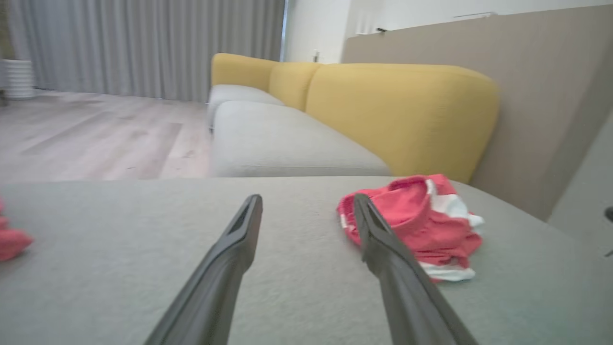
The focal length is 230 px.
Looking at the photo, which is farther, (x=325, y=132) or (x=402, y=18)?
(x=402, y=18)

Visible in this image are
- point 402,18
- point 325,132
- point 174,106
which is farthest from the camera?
point 174,106

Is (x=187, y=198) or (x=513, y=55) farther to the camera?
(x=513, y=55)

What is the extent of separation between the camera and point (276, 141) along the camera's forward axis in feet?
2.44

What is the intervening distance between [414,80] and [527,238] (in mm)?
598

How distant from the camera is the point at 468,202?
489 millimetres

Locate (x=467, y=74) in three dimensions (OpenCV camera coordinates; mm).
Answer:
(498, -339, 709)

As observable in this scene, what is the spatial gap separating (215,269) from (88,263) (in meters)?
0.23

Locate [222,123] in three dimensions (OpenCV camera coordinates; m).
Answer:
(-0.348, -0.251, 0.974)

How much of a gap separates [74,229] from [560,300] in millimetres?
576

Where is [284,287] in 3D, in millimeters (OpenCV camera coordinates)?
(-21, 98, 220)

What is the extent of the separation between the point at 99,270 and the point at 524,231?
619 mm

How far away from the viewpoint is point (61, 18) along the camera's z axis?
2404 mm

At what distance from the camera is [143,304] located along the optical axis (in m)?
0.18

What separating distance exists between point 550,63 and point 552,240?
0.61 meters

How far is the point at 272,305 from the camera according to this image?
20.3cm

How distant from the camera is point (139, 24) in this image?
8.825 feet

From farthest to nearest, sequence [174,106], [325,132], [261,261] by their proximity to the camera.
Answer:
[174,106]
[325,132]
[261,261]

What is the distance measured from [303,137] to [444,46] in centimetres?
78.4

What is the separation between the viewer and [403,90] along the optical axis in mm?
820

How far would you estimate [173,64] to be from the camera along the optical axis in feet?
9.76

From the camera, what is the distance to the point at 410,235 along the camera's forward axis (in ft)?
0.81

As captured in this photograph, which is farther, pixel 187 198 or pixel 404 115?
pixel 404 115
